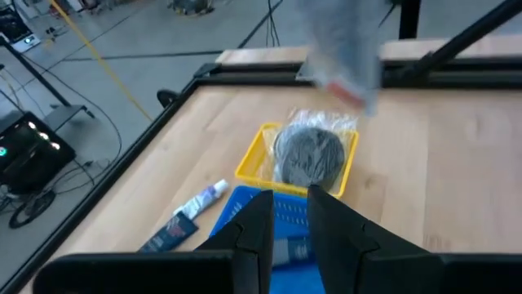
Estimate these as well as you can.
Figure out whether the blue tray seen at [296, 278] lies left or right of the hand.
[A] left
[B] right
B
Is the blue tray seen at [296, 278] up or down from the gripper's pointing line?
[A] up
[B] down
B
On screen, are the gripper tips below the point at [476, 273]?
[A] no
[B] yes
A
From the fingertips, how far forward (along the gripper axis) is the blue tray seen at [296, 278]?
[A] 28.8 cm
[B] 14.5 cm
B
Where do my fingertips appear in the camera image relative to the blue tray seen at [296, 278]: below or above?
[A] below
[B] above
B
